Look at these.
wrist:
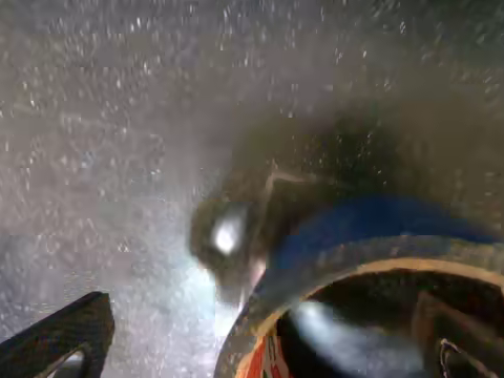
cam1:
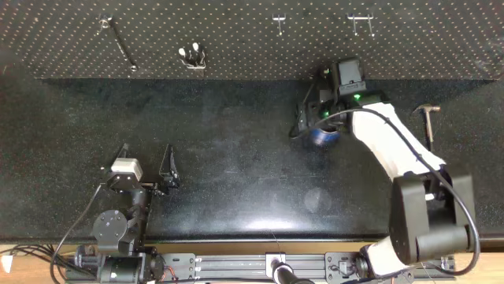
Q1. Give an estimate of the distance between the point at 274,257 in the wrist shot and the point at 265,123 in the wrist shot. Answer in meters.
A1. 0.051 m

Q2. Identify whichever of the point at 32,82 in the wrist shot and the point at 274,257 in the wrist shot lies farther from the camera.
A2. The point at 32,82 in the wrist shot

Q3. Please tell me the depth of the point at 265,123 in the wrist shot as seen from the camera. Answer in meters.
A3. 0.128 m

